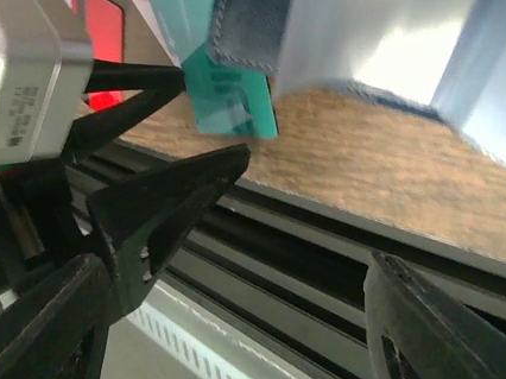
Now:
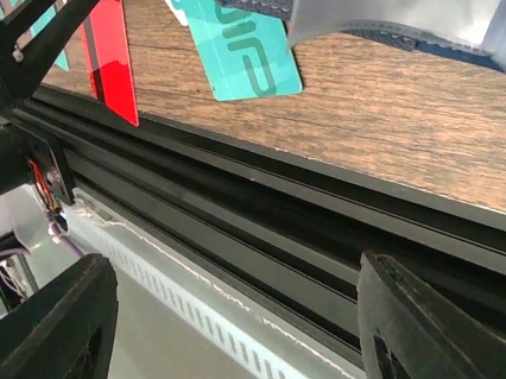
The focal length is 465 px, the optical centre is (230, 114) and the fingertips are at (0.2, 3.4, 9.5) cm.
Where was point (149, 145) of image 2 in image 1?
[137, 175]
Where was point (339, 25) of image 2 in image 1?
[316, 83]
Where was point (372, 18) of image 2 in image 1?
[343, 77]
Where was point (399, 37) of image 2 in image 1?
[365, 94]
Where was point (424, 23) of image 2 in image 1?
[385, 84]
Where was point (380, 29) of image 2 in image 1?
[349, 86]
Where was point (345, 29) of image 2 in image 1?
[321, 86]
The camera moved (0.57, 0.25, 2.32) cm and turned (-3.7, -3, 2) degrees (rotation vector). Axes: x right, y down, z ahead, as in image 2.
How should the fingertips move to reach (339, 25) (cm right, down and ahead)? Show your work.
Match in image 1: (316, 83)
Lens distortion: small
With the camera's turn undone = (316, 83) rotated by (3.7, 3, -2) degrees = (340, 49)
Shift in y = 49 − 25 = 24 px
Pixels from centre = 49 − 114 = -65 px
Depth = (focal length × move down − pixels from centre × move ahead) / shift = (465 × 0.25 − (-65) × 2.32) / 24 = (116.25 − (-150.8)) / 24 = 267.05 / 24 = 11.1 cm
Right of the camera = (x − centre x) × depth / focal length = (339 − 230) × 11.1 / 465 = 2.6 cm
Down from the camera = (y − centre y) × depth / focal length = (25 − 114) × 11.1 / 465 = -2.1 cm
From the fingertips = (right, down, depth) − fingertips = (2.6, -2.1, 11.1) − (0.2, 3.4, 9.5) = (2.4, -5.5, 1.6) cm
If I closed now, would that point be between the fingertips? no
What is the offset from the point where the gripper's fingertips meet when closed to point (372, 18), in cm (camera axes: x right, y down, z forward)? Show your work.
Match in image 1: (343, 77)
Lens distortion: small
With the camera's turn undone = (343, 77) rotated by (3.7, 3, -2) degrees = (368, 41)
Shift in y = 41 − 18 = 23 px
Pixels from centre = 41 − 114 = -73 px
Depth = (focal length × move down − pixels from centre × move ahead) / shift = (465 × 0.25 − (-73) × 2.32) / 23 = (116.25 − (-169.36)) / 23 = 285.61 / 23 = 12.4 cm
Right of the camera = (x − centre x) × depth / focal length = (372 − 230) × 12.4 / 465 = 3.8 cm
Down from the camera = (y − centre y) × depth / focal length = (18 − 114) × 12.4 / 465 = -2.6 cm
From the fingertips = (right, down, depth) − fingertips = (3.8, -2.6, 12.4) − (0.2, 3.4, 9.5) = (3.6, -6.0, 2.9) cm
If I closed now, would that point be between the fingertips? no
